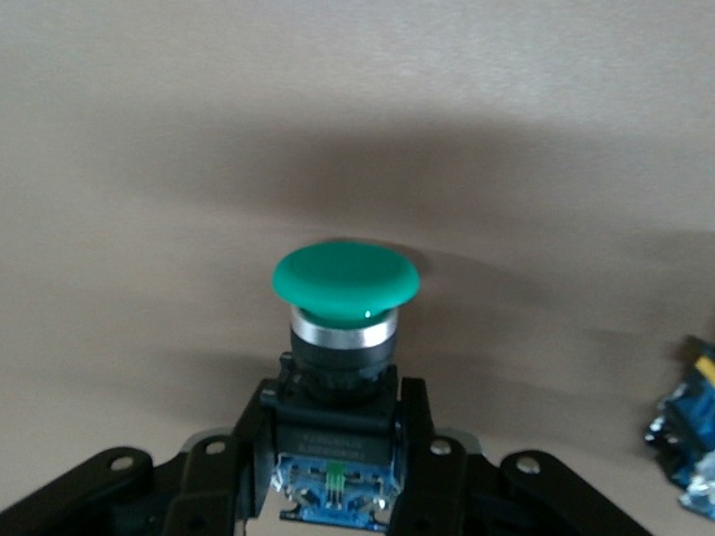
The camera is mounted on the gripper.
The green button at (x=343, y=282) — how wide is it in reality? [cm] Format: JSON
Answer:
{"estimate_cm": 3.7}
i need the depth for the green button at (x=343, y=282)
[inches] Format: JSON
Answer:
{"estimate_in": 4.9}
